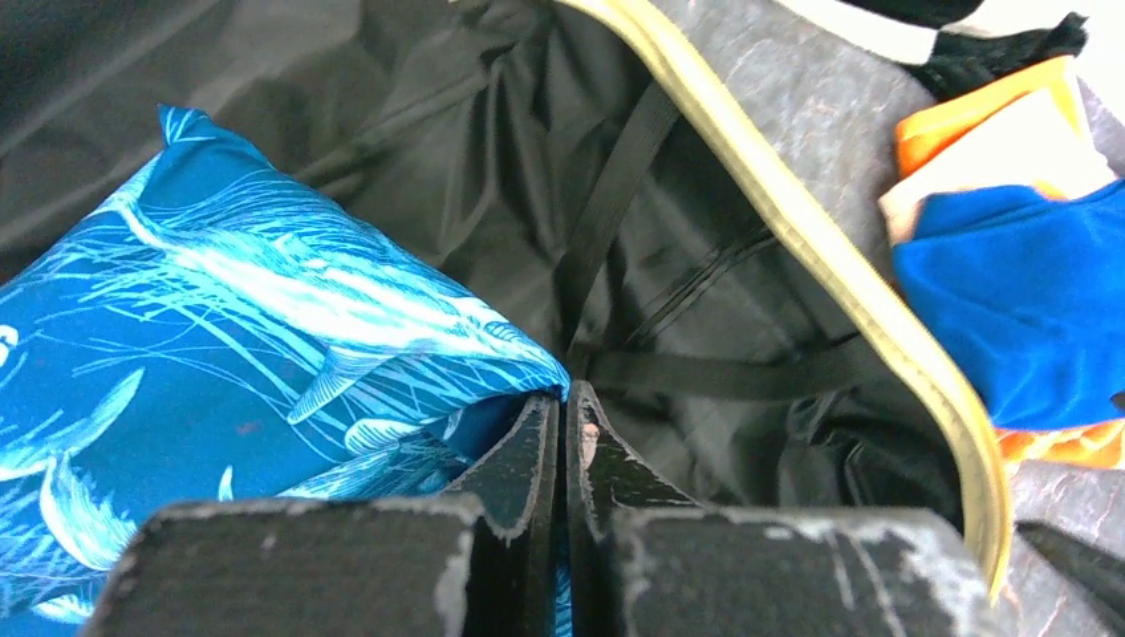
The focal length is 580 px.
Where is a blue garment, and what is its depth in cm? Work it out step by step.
Pixel: (1010, 266)
Opposite edges: (1008, 186), (1008, 427)
Span in the image = 427 - 186 = 241 px
Actual span ~ 15.2 cm
Distance = focal length * actual span / span in the image = 580 * 15.2 / 241 = 36.6 cm
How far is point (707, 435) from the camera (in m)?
0.33
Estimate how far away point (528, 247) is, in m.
0.34
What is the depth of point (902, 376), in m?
0.28
